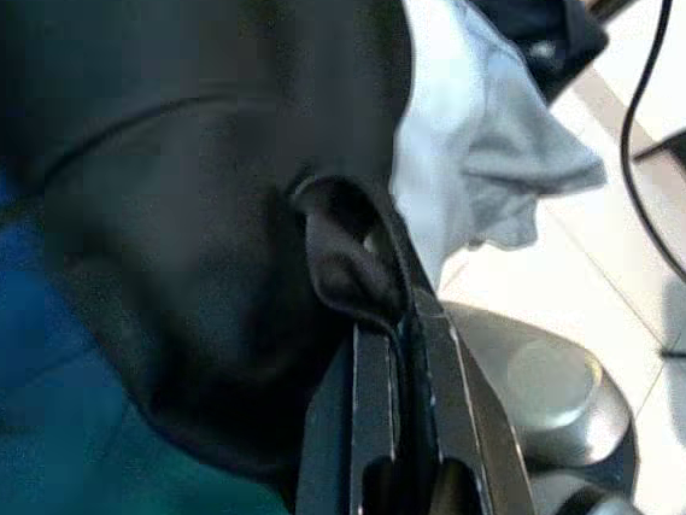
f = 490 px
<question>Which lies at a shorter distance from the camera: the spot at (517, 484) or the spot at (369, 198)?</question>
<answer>That's the spot at (517, 484).</answer>
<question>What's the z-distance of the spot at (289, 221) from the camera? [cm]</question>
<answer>9.8 cm from the camera.</answer>
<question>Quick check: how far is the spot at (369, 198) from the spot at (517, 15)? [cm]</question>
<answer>It's about 22.9 cm.</answer>
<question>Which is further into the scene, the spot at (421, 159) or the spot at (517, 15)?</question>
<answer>The farther one is the spot at (517, 15).</answer>
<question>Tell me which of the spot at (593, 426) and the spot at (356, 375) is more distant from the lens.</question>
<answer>the spot at (593, 426)</answer>
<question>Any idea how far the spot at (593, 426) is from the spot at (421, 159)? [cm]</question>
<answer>~23.2 cm</answer>
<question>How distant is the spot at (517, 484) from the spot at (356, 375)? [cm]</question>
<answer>I get 2.6 cm.</answer>
